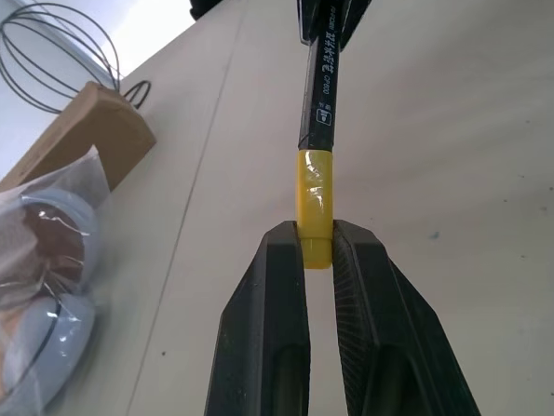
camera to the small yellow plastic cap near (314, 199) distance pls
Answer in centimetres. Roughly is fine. The estimated depth of the small yellow plastic cap near (314, 199) from the camera is 10 cm.
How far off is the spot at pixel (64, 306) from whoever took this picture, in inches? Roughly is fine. The spot at pixel (64, 306) is at a depth of 13 in.
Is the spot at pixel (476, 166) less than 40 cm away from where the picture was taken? yes
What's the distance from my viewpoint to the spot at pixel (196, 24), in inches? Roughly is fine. Looking through the camera, the spot at pixel (196, 24) is about 28 in away.
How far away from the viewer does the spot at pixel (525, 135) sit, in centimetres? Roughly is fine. Relative to the camera, the spot at pixel (525, 135) sits at a depth of 17 cm.
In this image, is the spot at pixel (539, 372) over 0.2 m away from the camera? no
